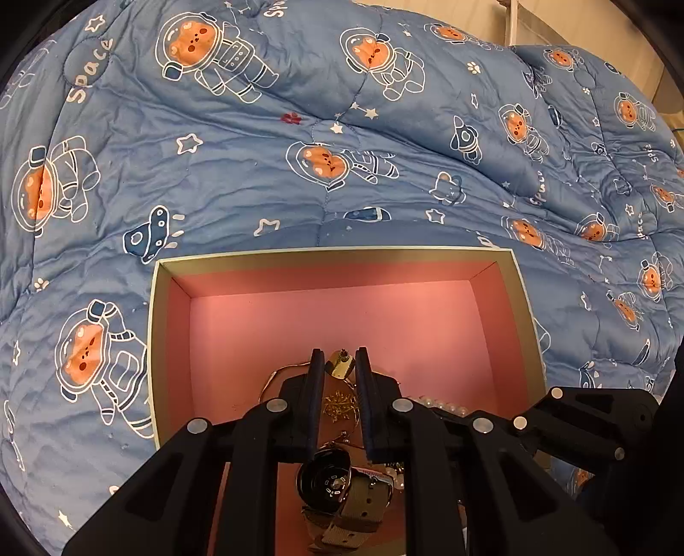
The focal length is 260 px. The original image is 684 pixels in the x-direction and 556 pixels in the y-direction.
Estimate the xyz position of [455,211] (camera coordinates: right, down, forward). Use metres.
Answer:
(0.125, -0.084, 0.261)

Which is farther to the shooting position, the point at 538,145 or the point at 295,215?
the point at 538,145

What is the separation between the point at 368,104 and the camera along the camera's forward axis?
0.232 meters

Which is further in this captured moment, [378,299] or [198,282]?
[378,299]

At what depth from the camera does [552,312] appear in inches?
7.29

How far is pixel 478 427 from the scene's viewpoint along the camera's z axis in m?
0.065

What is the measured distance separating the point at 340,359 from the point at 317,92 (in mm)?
253

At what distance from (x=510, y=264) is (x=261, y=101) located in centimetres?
26.3

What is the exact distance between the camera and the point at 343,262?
128 mm

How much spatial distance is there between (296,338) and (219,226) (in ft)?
0.374

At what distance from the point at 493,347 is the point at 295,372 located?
135 millimetres

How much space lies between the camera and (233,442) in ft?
0.214

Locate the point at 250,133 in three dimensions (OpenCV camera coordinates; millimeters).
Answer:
(-91, -156, 219)

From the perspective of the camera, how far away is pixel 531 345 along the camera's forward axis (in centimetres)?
12.5

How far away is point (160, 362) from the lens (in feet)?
0.293

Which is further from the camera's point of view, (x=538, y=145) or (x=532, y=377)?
(x=538, y=145)
